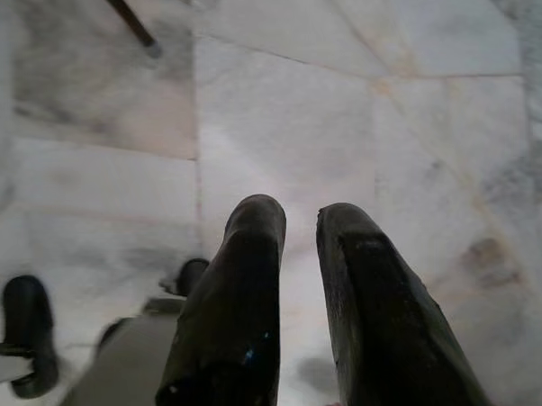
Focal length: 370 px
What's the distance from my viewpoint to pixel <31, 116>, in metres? Around 0.623 metres.
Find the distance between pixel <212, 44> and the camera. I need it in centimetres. It's about 64.9 centimetres away.
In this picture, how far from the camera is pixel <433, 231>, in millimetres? Estimated at 679 millimetres.
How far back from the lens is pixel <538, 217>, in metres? It's roughly 0.697 metres from the lens.
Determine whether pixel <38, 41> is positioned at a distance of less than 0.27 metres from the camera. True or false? False
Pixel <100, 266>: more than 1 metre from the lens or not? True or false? False
